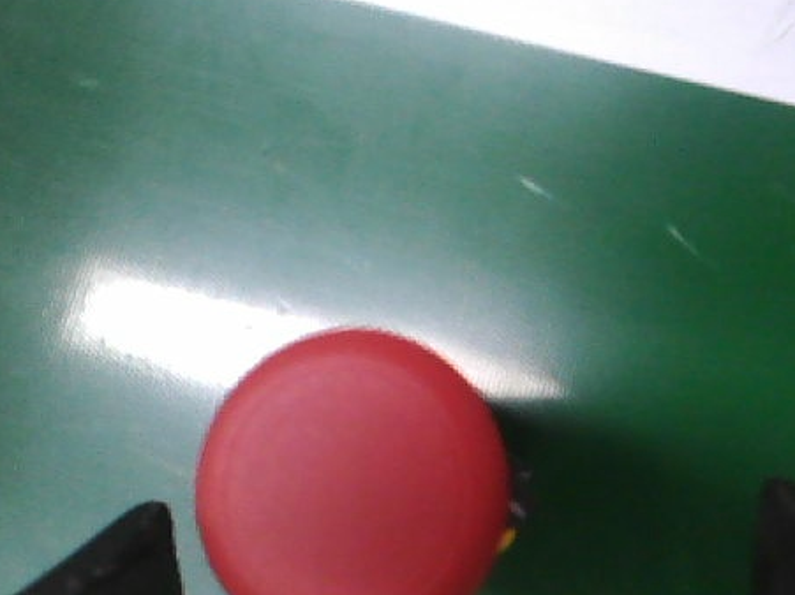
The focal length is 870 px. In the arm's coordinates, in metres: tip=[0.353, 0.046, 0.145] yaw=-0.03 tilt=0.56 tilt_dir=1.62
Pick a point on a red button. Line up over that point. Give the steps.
Red button: at (351, 470)
Where the gripper would land: (480, 561)
Offset right in the image ~ -0.012 m
Offset up in the image ~ 0.012 m
Image right, in the arm's axes = (cos(yaw), sin(yaw)) = (cos(-0.03), sin(-0.03)) = (1.000, -0.030)
Image up, in the arm's axes = (-sin(yaw), cos(yaw)) = (0.030, 1.000)
Move = offset right * image right + offset up * image up = -0.012 * (1.000, -0.030) + 0.012 * (0.030, 1.000) = (-0.012, 0.012) m
Goal = tip + move = (0.353, 0.046) + (-0.012, 0.012) = (0.341, 0.058) m
Length of the move = sqrt((-0.012)**2 + 0.012**2) = 0.017 m
Lined up to begin with (within 0.02 m)? 0.017 < 0.02, so yes
